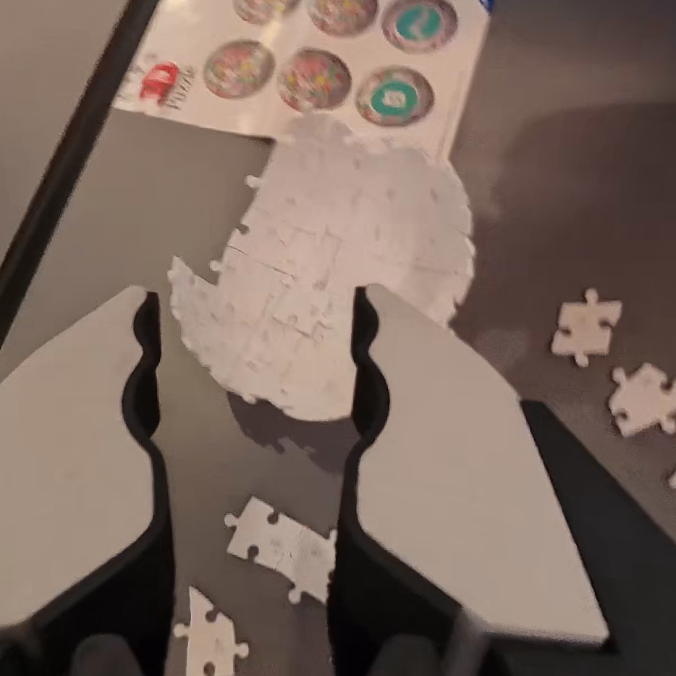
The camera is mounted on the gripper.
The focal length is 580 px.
Input: Who is nearer to the camera, point column 334, row 197 or point column 116, row 513?
A: point column 116, row 513
B: point column 334, row 197
Output: A
Input: Which is closer to where the photo was taken from, point column 656, row 599 or point column 578, row 417?
A: point column 656, row 599
B: point column 578, row 417
Output: A
Input: What is the depth value of point column 645, row 443?
A: 141 millimetres
B: 299 millimetres
Output: B
Input: What's the depth of point column 525, row 259 in this frame?
A: 935 millimetres
B: 193 millimetres
C: 553 millimetres
D: 327 millimetres
Output: D
Input: Report the depth value at point column 292, row 541.
A: 134 millimetres
B: 281 millimetres
Output: B
